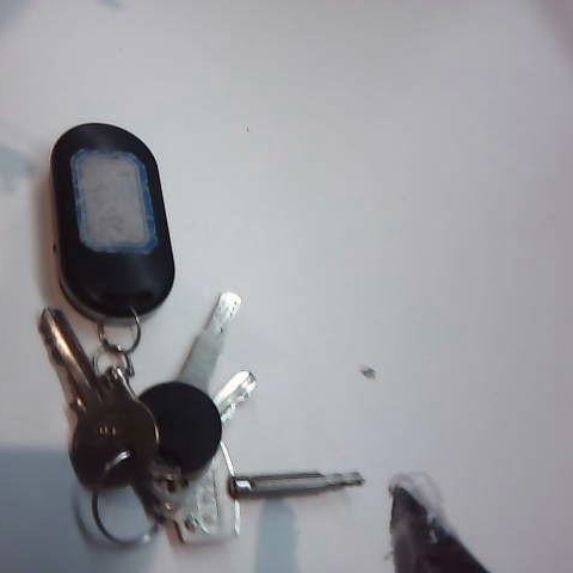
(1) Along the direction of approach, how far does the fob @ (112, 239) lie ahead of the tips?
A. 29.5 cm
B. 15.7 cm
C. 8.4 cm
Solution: C. 8.4 cm
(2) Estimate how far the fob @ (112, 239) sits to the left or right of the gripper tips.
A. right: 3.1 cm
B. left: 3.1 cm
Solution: B. left: 3.1 cm
